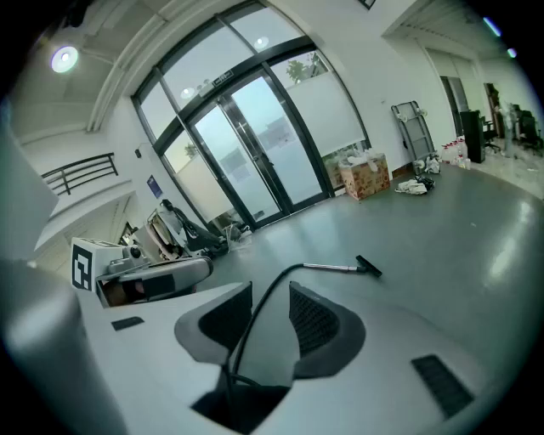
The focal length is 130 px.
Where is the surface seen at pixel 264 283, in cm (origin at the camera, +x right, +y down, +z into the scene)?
(-8.4, 64.4, 124.5)

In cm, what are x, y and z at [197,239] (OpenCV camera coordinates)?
(-139.2, 34.0, 216.9)

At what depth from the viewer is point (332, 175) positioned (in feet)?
6.89

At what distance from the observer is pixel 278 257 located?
59.67 inches

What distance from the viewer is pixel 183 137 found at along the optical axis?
184.1 centimetres

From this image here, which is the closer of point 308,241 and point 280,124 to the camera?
point 308,241

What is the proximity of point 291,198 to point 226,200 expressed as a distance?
121.6cm

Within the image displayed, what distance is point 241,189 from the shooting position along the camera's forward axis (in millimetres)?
2204

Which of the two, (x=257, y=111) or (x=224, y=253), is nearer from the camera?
(x=257, y=111)

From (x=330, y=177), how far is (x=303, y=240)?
1.32 m

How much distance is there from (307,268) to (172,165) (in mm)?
2977

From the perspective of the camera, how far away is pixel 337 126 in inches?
63.60

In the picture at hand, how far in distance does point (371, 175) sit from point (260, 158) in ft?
5.42

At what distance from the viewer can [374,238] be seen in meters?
1.02

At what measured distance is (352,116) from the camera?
1509 mm

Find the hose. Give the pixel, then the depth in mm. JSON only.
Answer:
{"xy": [258, 306], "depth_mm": 1011}

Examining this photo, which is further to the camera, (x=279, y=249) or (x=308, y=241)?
(x=279, y=249)

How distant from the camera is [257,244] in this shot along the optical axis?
204.3cm
